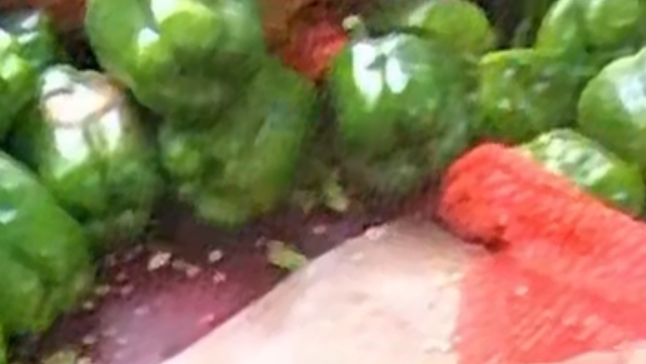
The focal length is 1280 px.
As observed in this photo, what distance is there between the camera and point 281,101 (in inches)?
29.34

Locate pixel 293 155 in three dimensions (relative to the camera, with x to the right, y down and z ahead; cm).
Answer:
(-1.7, -1.6, 75.3)

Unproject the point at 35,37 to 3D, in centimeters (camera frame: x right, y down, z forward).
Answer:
(-19.1, -9.6, 83.8)

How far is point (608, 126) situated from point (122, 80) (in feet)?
0.911

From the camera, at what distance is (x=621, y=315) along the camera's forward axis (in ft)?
2.008

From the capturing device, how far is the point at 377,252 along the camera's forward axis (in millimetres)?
729

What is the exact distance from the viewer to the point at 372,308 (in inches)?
27.27

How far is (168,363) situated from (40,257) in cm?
8.7

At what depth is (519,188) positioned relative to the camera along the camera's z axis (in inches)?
27.61

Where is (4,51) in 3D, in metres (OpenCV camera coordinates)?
(-0.191, -0.078, 0.753)

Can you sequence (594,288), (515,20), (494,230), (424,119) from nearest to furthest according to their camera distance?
(594,288), (494,230), (424,119), (515,20)

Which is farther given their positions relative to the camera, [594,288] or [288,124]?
[288,124]

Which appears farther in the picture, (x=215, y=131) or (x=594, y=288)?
(x=215, y=131)

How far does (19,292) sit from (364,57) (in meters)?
0.252

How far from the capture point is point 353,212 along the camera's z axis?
76.6cm

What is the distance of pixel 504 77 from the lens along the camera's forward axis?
79.2 centimetres

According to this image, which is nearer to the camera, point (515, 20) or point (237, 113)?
point (237, 113)

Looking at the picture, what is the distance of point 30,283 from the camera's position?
26.21 inches

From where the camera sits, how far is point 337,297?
0.706 m

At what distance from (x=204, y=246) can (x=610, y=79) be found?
0.252 m

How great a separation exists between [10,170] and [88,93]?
82mm

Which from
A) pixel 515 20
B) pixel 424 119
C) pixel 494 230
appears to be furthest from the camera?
pixel 515 20

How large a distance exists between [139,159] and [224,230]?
6.6 cm
